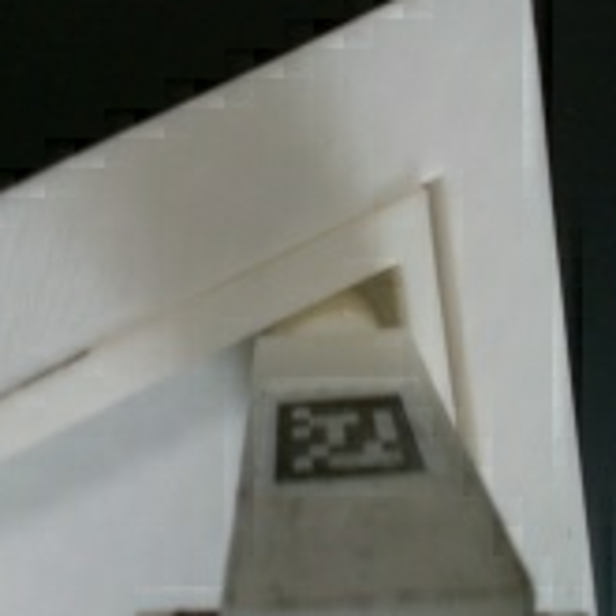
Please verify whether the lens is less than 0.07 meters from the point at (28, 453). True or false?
false
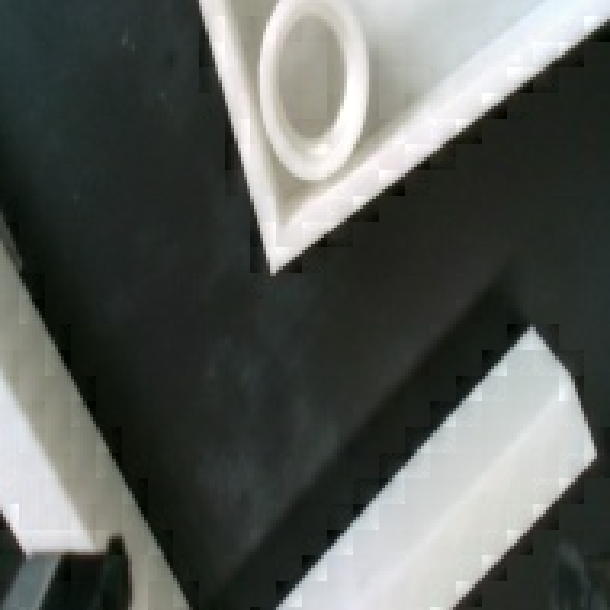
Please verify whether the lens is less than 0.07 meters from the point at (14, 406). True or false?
false
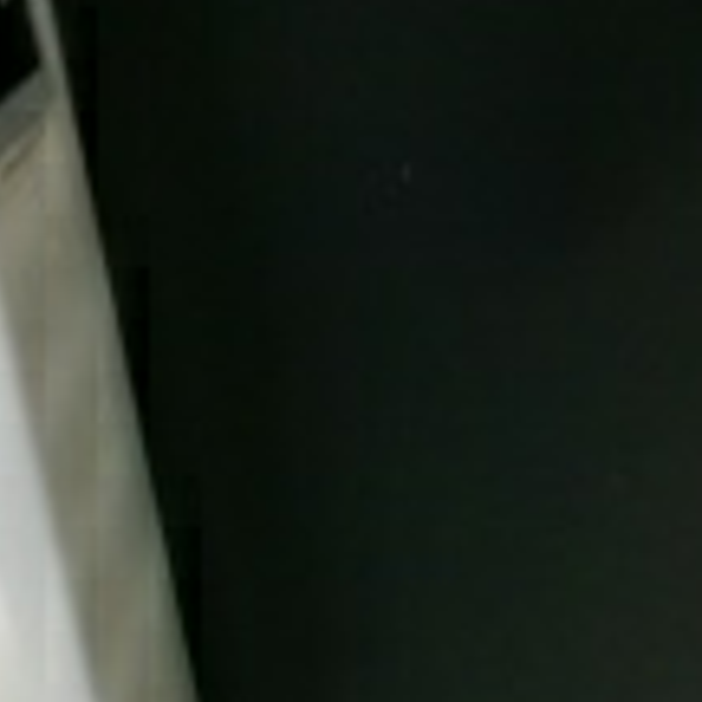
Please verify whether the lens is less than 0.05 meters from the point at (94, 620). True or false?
false
